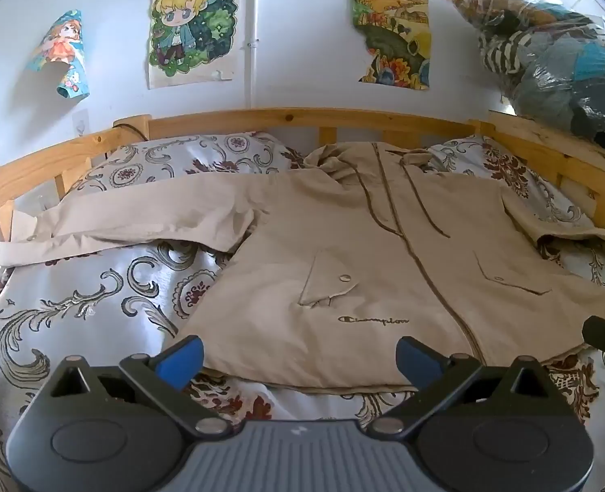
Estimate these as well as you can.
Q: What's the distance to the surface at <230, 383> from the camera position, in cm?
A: 23.6 centimetres
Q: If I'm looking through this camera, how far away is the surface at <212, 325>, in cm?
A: 28.1 centimetres
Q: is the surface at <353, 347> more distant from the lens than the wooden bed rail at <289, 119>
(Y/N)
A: N
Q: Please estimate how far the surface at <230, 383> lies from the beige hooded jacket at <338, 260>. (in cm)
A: 25.9 centimetres
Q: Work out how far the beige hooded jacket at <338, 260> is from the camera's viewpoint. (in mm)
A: 447 millimetres
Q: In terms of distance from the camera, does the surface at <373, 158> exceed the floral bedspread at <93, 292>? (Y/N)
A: Y
